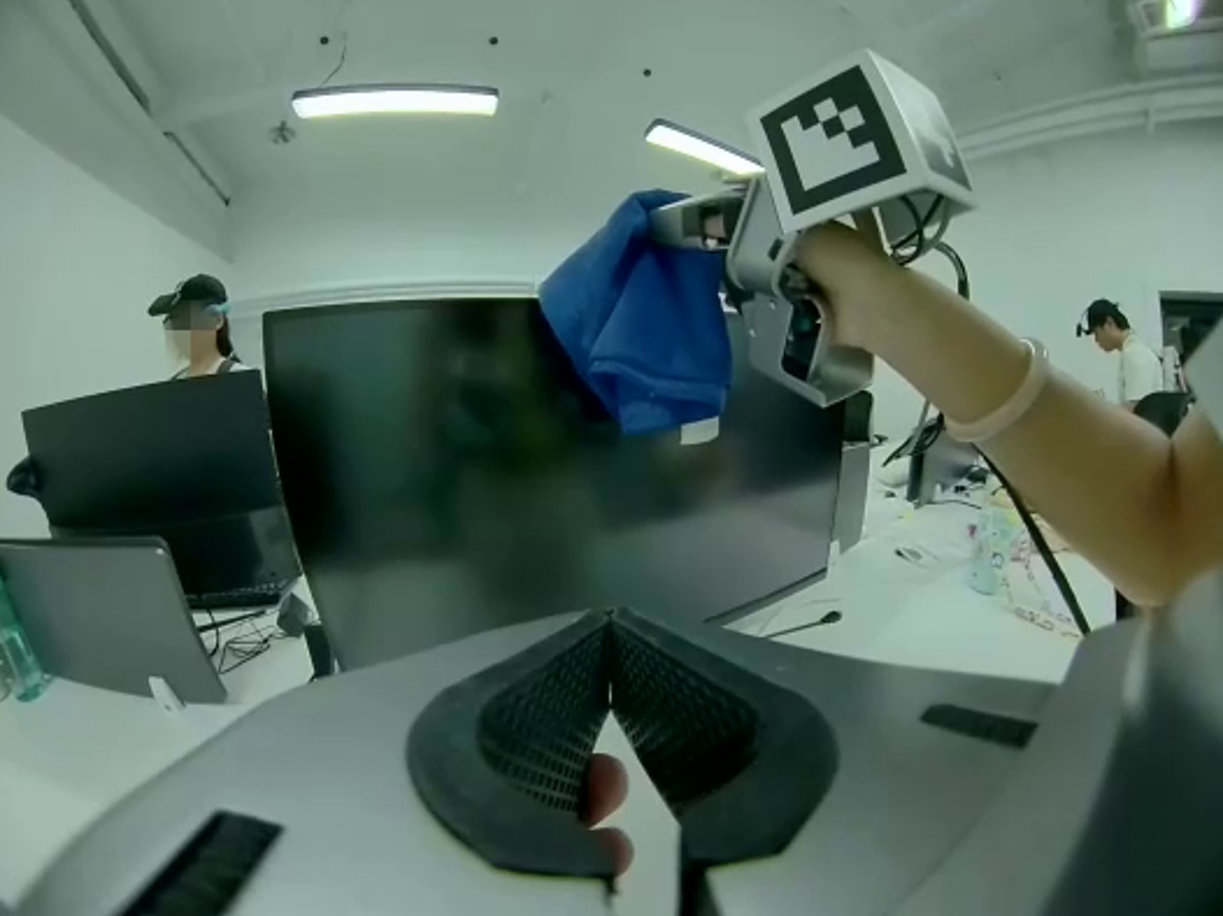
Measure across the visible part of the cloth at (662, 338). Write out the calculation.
Physical size ~ 16.8 cm
Endpoints: (596, 234), (715, 420)
Size in pixels = sqrt((715 - 596)**2 + (420 - 234)**2) = 221 px
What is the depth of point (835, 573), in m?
0.613
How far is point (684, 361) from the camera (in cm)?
24.9
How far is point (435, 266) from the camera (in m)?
2.608
